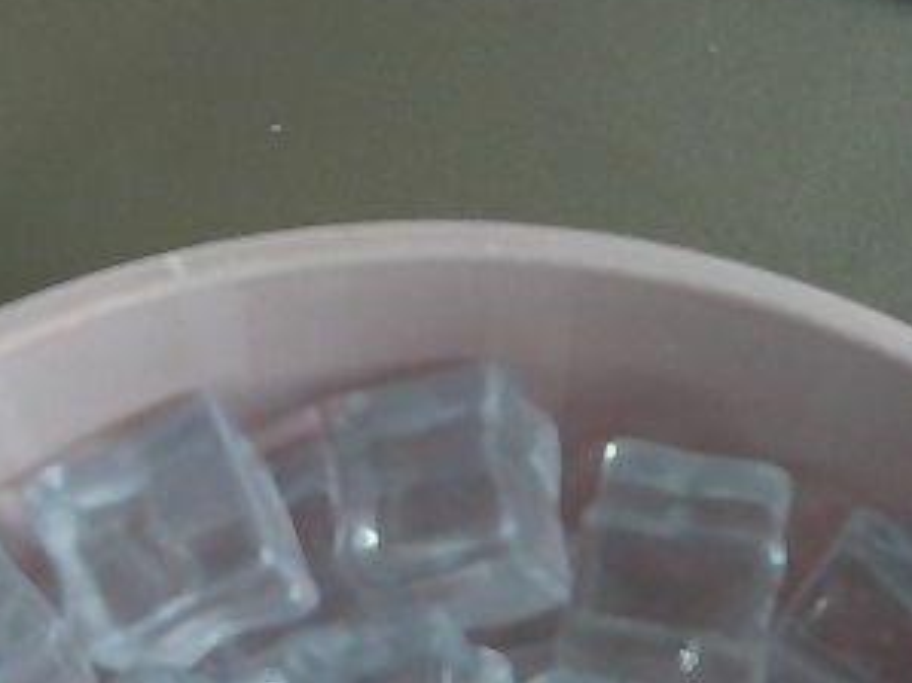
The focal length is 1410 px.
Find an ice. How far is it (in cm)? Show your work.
Pixel: (443, 492)
Opposite edges: (436, 373), (458, 619)
Size in pixels = sqrt((458 - 436)^2 + (619 - 373)^2) = 247 px
Real size ≈ 2.8 cm
Depth = focal length * real size / size in pixels = 1410 * 2.8 / 247 = 16.0 cm
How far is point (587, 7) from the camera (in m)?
0.240
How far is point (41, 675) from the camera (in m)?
0.154
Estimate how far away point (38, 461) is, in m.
0.152
